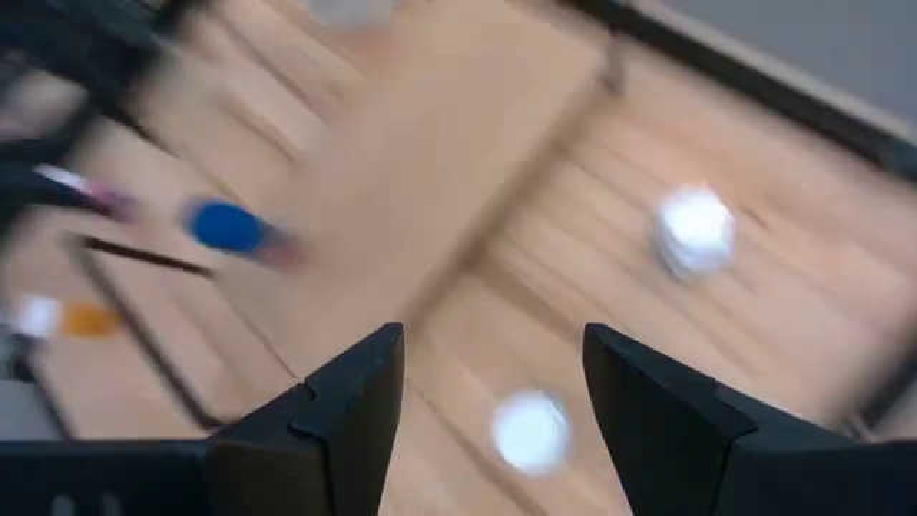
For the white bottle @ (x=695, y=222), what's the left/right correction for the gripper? right 15.6 cm
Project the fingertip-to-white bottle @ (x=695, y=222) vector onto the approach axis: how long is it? 21.5 cm
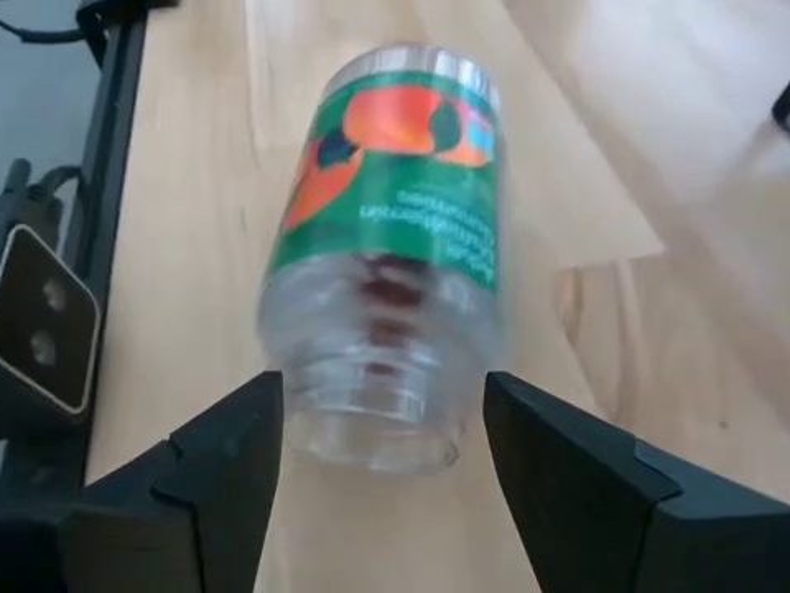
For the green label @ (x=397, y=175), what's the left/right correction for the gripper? right 0.3 cm
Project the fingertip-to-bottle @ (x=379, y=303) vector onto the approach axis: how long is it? 1.3 cm
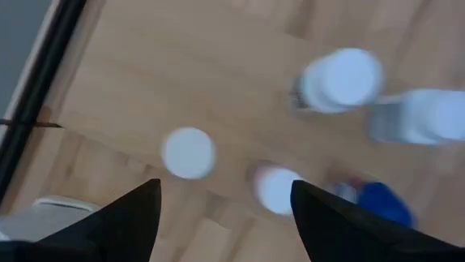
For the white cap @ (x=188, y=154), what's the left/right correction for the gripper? left 2.7 cm
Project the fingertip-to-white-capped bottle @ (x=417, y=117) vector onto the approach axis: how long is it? 12.1 cm
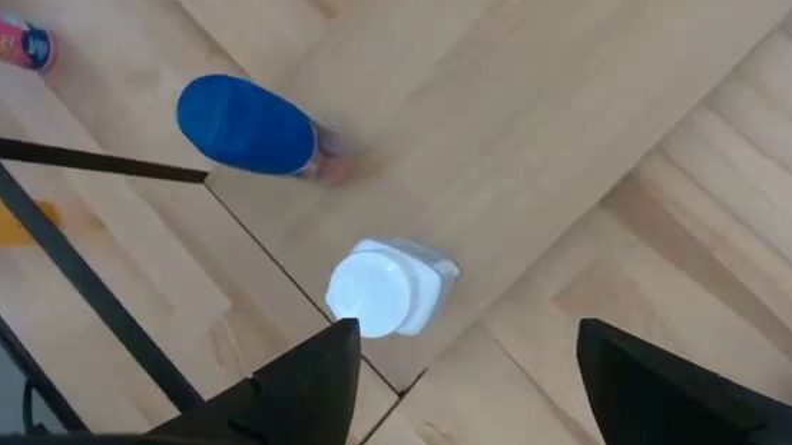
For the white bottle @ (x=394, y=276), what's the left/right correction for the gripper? left 2.6 cm
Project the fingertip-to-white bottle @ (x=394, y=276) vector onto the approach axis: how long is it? 9.3 cm
